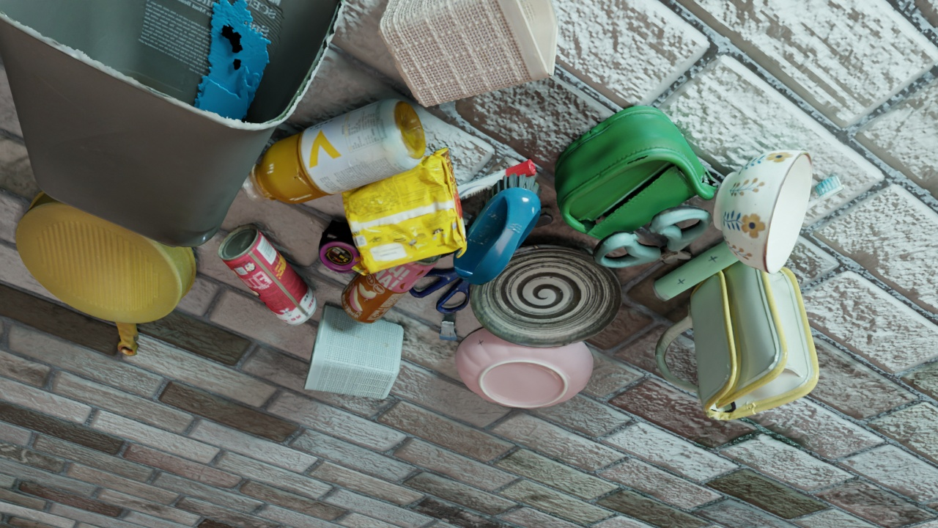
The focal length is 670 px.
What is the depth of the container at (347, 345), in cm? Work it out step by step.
Edge pixels: (313, 345), (399, 365)
Actual size ≈ 11.6 cm
Size in pixels = sqrt((399 - 313)^2 + (365 - 345)^2) = 88 px
Distance = focal length * actual size / size in pixels = 670 * 11.6 / 88 = 88.3 cm
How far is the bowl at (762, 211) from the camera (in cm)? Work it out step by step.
Edge pixels: (769, 151), (769, 273)
Actual size ≈ 11.3 cm
Size in pixels = 273 - 151 = 122 px
Distance = focal length * actual size / size in pixels = 670 * 11.3 / 122 = 62.1 cm
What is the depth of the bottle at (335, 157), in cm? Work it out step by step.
Edge pixels: (245, 188), (422, 124)
Actual size ≈ 18.0 cm
Size in pixels = sqrt((422 - 245)^2 + (188 - 124)^2) = 188 px
Distance = focal length * actual size / size in pixels = 670 * 18.0 / 188 = 64.1 cm
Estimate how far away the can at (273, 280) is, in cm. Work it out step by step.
Edge pixels: (229, 233), (312, 315)
Actual size ≈ 13.9 cm
Size in pixels = sqrt((312 - 229)^2 + (315 - 233)^2) = 117 px
Distance = focal length * actual size / size in pixels = 670 * 13.9 / 117 = 79.6 cm
